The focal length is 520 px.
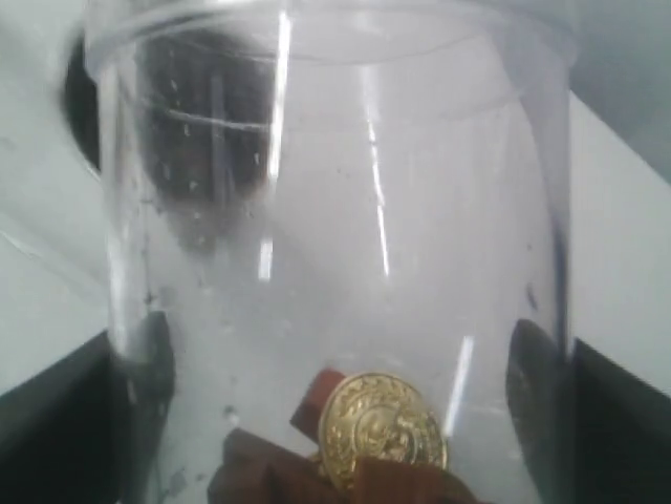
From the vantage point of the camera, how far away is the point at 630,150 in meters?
0.47

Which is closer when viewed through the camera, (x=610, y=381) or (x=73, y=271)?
(x=610, y=381)

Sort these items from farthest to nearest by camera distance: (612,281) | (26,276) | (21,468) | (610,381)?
(612,281), (26,276), (610,381), (21,468)

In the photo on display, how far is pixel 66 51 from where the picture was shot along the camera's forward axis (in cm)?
35.1

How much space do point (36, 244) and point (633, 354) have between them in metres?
0.42

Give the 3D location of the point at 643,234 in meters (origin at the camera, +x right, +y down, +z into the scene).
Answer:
(0.262, 0.004, 0.443)

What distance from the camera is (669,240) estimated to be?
17.67 inches

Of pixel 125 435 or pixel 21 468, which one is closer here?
pixel 21 468

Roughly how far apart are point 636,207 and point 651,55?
13.7 centimetres

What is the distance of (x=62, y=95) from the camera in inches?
13.52

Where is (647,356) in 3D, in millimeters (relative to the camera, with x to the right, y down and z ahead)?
(240, 97, 400)

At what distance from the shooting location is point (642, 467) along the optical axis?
0.07 meters

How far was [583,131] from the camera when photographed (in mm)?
462

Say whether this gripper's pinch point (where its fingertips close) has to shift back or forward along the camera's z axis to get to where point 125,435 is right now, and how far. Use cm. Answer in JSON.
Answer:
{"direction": "back", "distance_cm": 2.3}

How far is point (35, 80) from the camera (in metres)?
0.34

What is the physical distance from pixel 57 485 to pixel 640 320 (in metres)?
0.44

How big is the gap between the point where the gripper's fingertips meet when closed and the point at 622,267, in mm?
382

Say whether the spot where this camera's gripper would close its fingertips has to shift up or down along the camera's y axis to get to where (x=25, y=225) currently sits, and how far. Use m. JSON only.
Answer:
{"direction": "up", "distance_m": 0.036}

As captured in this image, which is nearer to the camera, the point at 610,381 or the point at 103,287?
the point at 610,381

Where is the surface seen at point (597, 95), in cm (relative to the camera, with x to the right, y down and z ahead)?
(25.5, -13.0, 50.6)

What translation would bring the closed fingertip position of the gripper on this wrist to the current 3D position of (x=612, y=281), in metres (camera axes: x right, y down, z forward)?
(0.220, 0.008, 0.296)

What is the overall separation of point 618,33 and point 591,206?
161mm

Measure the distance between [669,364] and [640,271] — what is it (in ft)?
0.25

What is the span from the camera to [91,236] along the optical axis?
1.039 ft

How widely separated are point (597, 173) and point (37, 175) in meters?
0.43

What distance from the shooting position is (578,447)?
9.0 cm

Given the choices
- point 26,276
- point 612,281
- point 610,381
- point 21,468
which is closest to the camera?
point 21,468
